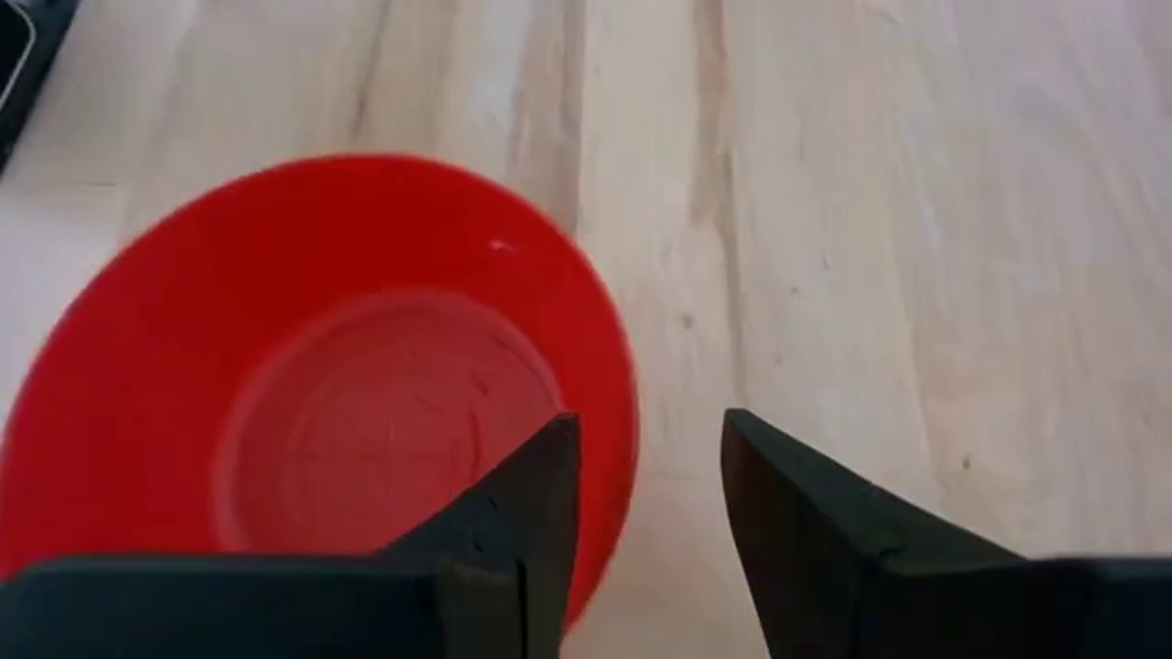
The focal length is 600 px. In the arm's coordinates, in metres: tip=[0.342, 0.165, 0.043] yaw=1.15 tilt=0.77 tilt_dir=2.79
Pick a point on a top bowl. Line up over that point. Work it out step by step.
Top bowl: pixel (323, 346)
Where the gripper would land: (641, 475)
Gap right in the image ≈ -0.087 m
Gap up in the image ≈ 0.035 m
Image right, in the arm's axes = (cos(yaw), sin(yaw)) = (cos(1.15), sin(1.15)) = (0.408, 0.913)
Image up, in the arm's axes = (-sin(yaw), cos(yaw)) = (-0.913, 0.408)
Move = gap right × image right + gap up × image up = -0.087 × (0.408, 0.913) + 0.035 × (-0.913, 0.408) = (-0.067, -0.065) m
New position = tip + move = (0.342, 0.165) + (-0.067, -0.065) = (0.275, 0.100) m
Length of the move = √((-0.067)² + (-0.065)²) = 0.093 m
Lined up before the move (within 0.02 m)? 0.093 ≥ 0.02, so no
